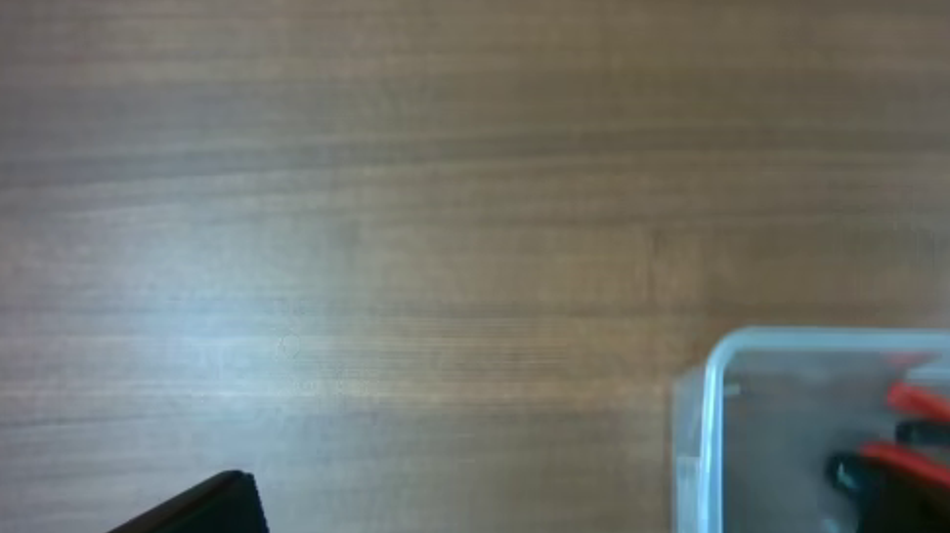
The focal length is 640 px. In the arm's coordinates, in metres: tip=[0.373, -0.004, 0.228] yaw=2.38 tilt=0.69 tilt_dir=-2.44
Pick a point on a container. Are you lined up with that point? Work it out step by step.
Container: at (782, 401)
Spot straight below the gripper: (525, 450)
Gap right in the image ≈ 0.140 m
Gap up in the image ≈ 0.027 m
Image right, in the arm's axes = (cos(yaw), sin(yaw)) = (cos(2.38), sin(2.38)) = (-0.724, 0.690)
Image up, in the arm's axes = (-sin(yaw), cos(yaw)) = (-0.690, -0.724)
Move = gap right * image right + gap up * image up = 0.140 * (-0.724, 0.690) + 0.027 * (-0.690, -0.724) = (-0.120, 0.077) m
Goal = tip + move = (0.373, -0.004) + (-0.120, 0.077) = (0.253, 0.073) m
Distance to move = sqrt((-0.120)^2 + 0.077^2) = 0.143 m
Lined up (within 0.02 m)? 0.143 >= 0.02, so no
